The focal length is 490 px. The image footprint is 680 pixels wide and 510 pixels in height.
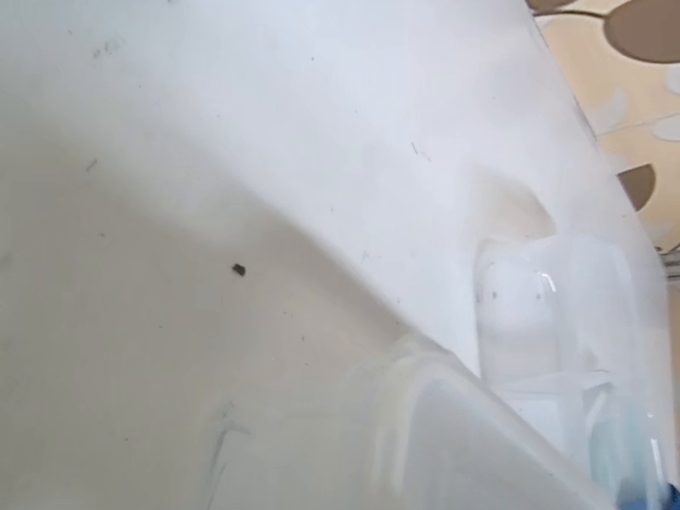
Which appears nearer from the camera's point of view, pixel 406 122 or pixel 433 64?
pixel 406 122

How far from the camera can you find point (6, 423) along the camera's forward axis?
0.11 m

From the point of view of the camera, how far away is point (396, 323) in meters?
0.24

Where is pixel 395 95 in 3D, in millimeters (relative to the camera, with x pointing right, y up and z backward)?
(28, 79, -272)

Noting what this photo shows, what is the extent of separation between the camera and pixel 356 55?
0.25m

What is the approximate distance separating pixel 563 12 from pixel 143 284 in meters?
0.50

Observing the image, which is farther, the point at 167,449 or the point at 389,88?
the point at 389,88

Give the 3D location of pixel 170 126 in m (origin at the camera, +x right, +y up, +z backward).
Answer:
(-0.057, 0.039, -0.160)

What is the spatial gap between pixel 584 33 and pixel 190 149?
483mm

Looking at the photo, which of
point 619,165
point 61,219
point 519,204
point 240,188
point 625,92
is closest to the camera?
point 61,219

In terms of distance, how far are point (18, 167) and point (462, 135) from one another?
0.27 m

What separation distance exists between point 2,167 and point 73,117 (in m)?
0.03

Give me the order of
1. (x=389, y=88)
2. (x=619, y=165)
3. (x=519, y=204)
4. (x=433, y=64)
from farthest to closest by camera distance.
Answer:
(x=619, y=165), (x=519, y=204), (x=433, y=64), (x=389, y=88)

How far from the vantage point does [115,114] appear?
0.478 ft

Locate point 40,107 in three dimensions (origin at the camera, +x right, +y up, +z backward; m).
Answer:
(-0.083, 0.038, -0.129)

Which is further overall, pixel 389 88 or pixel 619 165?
pixel 619 165

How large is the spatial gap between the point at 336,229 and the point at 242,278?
0.06 metres

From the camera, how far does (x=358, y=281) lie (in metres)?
0.22

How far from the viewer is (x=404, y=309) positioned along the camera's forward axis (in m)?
0.25

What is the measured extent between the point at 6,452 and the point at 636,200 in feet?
2.56

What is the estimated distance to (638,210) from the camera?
74.0cm

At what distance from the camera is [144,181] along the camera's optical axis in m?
0.15

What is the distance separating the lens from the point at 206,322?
0.523 feet
